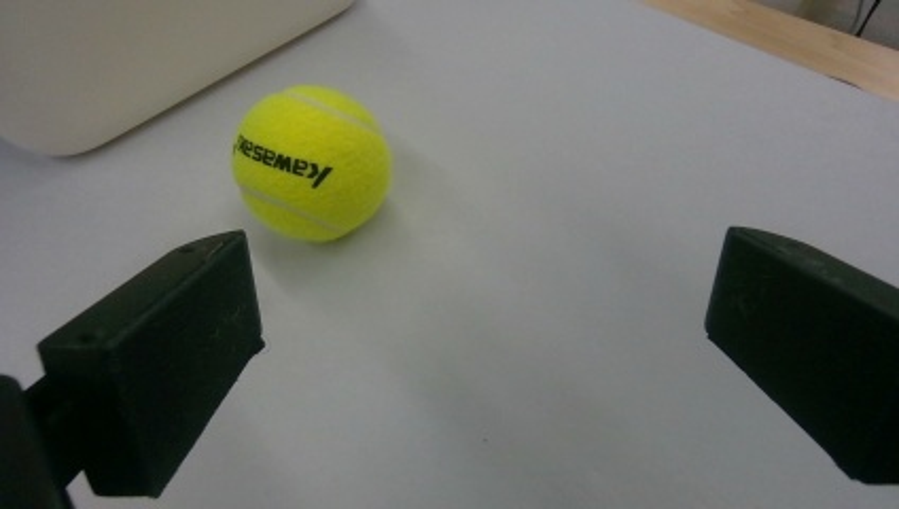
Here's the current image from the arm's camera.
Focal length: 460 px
Question: Does the fuzzy yellow tennis ball located at column 310, row 153 measure less than 10 centimeters from side to side?
A. Yes B. No
Answer: A. Yes

Question: Tell me the distance between the camera and the fuzzy yellow tennis ball located at column 310, row 153.
A. 49.1 centimeters B. 17.5 centimeters C. 34.8 centimeters D. 24.6 centimeters
Answer: B. 17.5 centimeters

